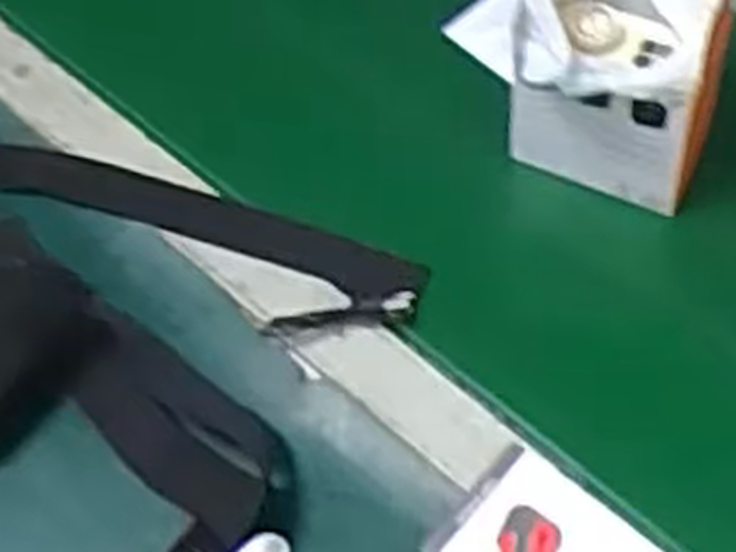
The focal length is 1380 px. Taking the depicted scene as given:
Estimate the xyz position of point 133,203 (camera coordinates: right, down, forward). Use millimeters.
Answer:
(-130, -41, 787)

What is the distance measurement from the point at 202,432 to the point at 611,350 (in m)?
0.228

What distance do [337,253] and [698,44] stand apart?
0.227 m

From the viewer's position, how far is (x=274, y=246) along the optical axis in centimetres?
76.5

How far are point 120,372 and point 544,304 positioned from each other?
238 mm

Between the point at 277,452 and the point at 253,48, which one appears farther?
the point at 253,48

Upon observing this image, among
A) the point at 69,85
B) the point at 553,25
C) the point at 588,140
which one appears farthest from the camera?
the point at 69,85

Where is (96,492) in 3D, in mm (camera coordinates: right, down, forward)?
(-129, 104, 690)

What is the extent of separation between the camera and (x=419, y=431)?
0.696m

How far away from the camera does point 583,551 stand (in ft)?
2.146

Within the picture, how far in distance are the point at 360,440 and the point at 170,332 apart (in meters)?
0.117

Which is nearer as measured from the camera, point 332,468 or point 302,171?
point 332,468

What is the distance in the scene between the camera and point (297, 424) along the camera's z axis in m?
0.696

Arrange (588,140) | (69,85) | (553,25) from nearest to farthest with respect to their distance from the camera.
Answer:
1. (553,25)
2. (588,140)
3. (69,85)

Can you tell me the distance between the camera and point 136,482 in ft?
2.265

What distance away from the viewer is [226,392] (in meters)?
0.708

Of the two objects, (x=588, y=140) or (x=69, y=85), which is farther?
(x=69, y=85)

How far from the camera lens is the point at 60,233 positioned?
775mm

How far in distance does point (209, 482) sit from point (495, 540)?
0.466ft

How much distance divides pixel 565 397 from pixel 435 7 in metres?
0.261

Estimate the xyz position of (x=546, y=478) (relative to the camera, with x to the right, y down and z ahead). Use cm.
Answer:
(8.8, 10.0, 67.6)

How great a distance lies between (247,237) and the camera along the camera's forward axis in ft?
2.526

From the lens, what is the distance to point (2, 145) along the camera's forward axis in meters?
0.818
